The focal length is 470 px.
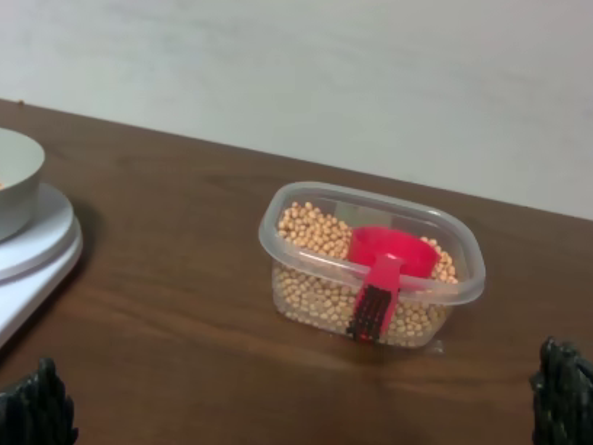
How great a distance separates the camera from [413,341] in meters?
0.34

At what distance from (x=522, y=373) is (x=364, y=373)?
0.12 metres

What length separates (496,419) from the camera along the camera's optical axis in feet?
1.00

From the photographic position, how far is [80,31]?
0.57 metres

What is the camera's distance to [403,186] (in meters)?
0.60

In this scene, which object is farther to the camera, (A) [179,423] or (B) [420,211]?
(B) [420,211]

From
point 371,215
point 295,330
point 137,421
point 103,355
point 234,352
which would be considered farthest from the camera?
point 371,215

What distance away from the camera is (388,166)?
61.2cm

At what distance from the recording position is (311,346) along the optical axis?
33.4cm

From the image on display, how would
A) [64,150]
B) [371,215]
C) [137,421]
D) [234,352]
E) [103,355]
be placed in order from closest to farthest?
[137,421]
[103,355]
[234,352]
[371,215]
[64,150]

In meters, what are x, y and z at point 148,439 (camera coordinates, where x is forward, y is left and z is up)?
(0.253, 0.081, -0.119)

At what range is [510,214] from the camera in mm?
586

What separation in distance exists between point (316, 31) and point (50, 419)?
0.53m

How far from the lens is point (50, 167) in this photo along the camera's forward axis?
490mm

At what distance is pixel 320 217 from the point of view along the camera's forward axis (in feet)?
1.27

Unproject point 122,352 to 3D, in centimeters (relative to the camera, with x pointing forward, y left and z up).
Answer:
(30.2, 11.3, -8.4)

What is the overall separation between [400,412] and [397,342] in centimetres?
5.4

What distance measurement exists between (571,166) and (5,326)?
2.018 feet

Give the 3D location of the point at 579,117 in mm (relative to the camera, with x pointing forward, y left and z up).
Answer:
(557, -332, 123)

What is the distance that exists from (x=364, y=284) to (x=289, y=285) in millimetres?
69

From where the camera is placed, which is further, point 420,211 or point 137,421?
point 420,211

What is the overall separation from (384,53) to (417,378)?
37.6 cm
